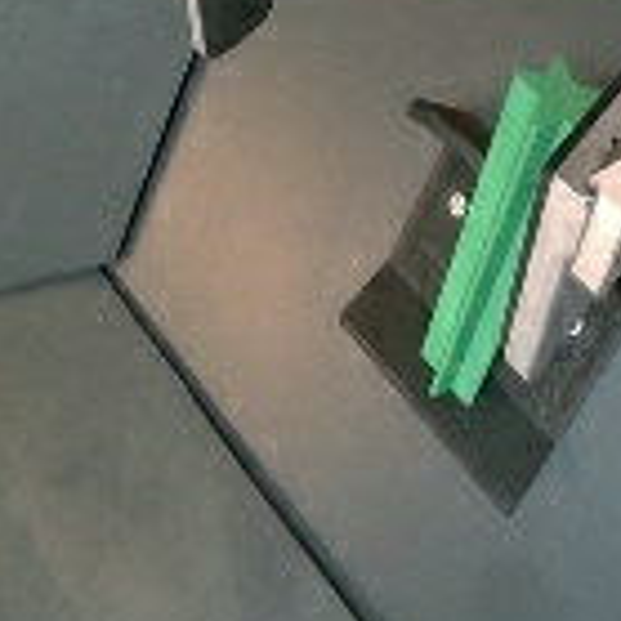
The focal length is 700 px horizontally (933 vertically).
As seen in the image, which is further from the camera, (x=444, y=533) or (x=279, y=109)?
(x=279, y=109)

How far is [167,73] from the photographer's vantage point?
461 millimetres

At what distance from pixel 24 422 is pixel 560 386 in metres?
0.349

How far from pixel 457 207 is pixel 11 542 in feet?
1.058

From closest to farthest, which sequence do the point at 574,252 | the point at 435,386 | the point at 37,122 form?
the point at 574,252
the point at 435,386
the point at 37,122

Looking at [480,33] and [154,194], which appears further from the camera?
[154,194]

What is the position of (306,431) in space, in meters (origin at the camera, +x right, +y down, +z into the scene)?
(-0.002, 0.058, 0.450)

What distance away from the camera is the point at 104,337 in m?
0.506

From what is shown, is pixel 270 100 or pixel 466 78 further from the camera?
pixel 270 100

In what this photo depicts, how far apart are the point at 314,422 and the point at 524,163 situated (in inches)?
8.75

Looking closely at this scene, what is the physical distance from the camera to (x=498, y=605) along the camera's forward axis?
0.394 meters

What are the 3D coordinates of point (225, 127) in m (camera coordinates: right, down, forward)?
(-0.055, -0.090, 0.459)

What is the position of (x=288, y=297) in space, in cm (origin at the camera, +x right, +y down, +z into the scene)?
(-1.4, -0.7, 44.6)

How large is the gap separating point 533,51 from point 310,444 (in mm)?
223

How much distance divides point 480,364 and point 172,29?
0.256 metres

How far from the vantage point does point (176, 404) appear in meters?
0.487

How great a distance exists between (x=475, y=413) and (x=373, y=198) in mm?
112

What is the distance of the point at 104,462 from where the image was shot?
472 mm

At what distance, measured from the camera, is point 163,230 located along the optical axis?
0.496 meters

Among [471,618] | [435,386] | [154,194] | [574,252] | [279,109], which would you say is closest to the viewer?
[574,252]

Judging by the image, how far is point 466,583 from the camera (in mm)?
402

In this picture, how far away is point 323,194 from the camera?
1.397 feet

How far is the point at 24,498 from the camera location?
465 mm
